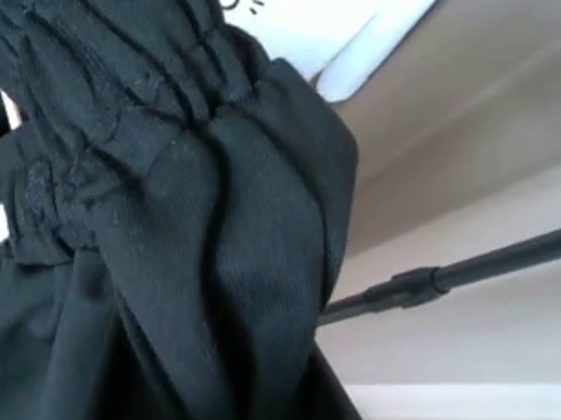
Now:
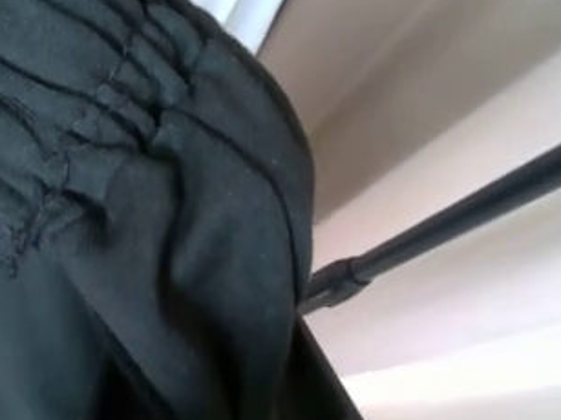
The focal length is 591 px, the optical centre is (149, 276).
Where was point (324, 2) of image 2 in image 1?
[448, 38]
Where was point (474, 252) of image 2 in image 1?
[535, 293]
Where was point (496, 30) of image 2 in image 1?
out of view
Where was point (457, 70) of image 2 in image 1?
[559, 122]
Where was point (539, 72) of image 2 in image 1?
out of view
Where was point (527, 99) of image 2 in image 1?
out of view
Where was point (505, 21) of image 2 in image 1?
out of view
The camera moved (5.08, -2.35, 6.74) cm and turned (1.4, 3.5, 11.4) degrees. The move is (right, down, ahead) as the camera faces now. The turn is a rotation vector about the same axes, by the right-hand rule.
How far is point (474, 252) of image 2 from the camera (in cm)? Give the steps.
In image 1: (535, 293)
Lens distortion: too large to triangulate
Depth by eye ≈ 65.3 cm
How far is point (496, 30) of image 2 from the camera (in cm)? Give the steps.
In image 1: out of view, so can't triangulate
Depth by eye ≈ 46.3 cm
